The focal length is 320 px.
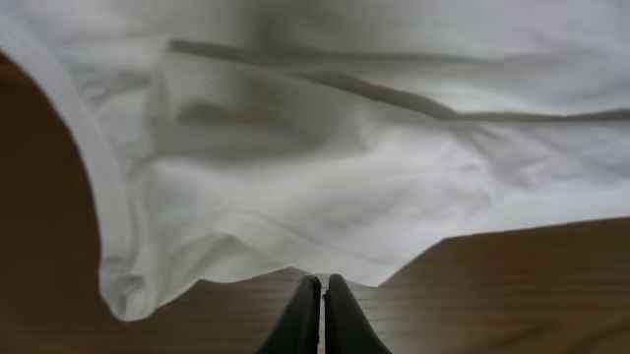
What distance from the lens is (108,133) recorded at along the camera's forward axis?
0.185 meters

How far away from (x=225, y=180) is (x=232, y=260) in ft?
0.170

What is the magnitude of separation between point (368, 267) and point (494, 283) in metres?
0.088

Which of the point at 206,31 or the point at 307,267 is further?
the point at 307,267

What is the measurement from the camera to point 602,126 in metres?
0.196

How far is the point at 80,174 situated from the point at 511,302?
11.45 inches

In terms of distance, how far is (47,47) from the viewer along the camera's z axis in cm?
17.5

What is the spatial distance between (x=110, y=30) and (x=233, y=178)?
0.345 feet

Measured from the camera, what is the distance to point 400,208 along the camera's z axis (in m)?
0.202

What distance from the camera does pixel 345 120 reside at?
189mm

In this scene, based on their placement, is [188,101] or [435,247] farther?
[435,247]

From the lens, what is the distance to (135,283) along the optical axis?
0.667 feet

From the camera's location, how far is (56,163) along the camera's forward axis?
0.615 feet

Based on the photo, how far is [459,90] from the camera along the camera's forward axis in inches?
7.39

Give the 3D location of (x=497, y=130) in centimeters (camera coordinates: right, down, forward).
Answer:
(10.9, -2.9, 19.3)

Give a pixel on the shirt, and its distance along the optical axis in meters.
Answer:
(345,177), 0.196 meters

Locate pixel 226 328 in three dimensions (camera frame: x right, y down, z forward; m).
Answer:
(-0.061, 0.101, 0.212)
